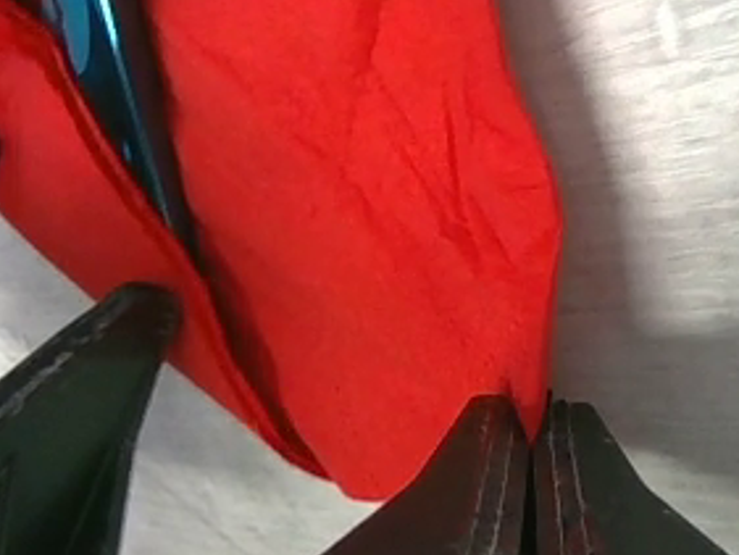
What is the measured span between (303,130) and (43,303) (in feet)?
0.39

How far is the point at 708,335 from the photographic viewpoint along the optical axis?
0.429 ft

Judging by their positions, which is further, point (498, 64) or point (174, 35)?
point (174, 35)

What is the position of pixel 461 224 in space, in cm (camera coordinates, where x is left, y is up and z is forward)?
(-1.3, 0.7, 14.6)

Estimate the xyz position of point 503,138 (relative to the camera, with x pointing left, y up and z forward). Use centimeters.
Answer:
(-1.8, 1.8, 13.5)

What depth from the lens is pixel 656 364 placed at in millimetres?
139

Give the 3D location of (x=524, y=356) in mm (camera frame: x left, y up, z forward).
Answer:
(-22, -11, 142)

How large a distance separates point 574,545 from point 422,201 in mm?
71

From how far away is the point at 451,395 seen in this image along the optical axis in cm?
16.1

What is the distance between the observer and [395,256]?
15.9 cm

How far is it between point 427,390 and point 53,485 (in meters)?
0.07

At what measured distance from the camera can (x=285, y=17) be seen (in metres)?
0.15

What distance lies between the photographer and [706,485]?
142 mm

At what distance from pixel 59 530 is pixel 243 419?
0.121 ft

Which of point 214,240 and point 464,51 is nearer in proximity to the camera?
point 464,51

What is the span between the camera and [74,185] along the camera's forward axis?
0.676 ft

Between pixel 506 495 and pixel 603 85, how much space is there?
0.174ft

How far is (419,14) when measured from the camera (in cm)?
13.6

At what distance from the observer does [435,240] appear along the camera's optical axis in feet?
0.49

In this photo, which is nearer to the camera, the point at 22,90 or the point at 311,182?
the point at 311,182

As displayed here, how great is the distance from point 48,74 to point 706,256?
12.3 centimetres

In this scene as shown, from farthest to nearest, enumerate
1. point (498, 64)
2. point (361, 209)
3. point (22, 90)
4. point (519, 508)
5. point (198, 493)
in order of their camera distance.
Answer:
1. point (198, 493)
2. point (22, 90)
3. point (361, 209)
4. point (498, 64)
5. point (519, 508)

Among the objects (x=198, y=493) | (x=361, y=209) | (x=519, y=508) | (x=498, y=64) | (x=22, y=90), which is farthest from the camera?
(x=198, y=493)
